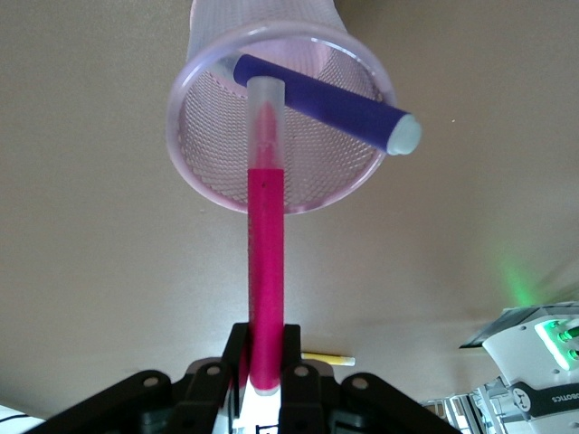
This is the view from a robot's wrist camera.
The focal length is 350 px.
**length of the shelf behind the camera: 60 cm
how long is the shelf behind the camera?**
the shelf is 60 cm long.

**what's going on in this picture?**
a black robot gripper is holding a pink marker near a mesh cup with a purple marker in it, with part of another robot at the lower right.

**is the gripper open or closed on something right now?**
it's closed around an object.

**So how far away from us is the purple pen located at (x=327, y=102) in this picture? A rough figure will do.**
0.12m.

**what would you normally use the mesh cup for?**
holding pens and pencils

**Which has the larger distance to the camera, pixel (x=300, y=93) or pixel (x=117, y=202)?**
Pixel (x=117, y=202).

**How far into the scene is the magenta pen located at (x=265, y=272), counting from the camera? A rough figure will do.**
0.13m.

